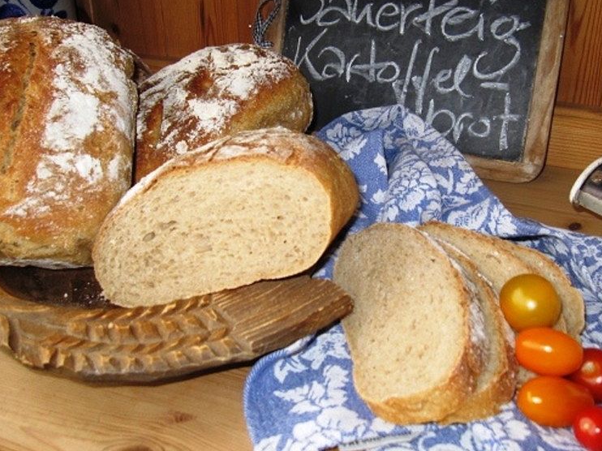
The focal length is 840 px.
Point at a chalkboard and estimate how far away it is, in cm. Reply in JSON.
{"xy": [430, 44], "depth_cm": 61.4}
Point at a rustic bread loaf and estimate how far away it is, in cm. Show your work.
Position in the image: (225, 217)
Opposite edges: (96, 268), (349, 169)
Apparent size = √((349 − 96)² + (268 − 169)²) = 272 px
Actual size ≈ 14.1 cm
Distance = focal length × actual size ÷ apparent size = 840 × 14.1 ÷ 272 = 43.5 cm
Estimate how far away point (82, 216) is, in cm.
44.3
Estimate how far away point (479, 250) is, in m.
0.46
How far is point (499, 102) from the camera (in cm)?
60.0
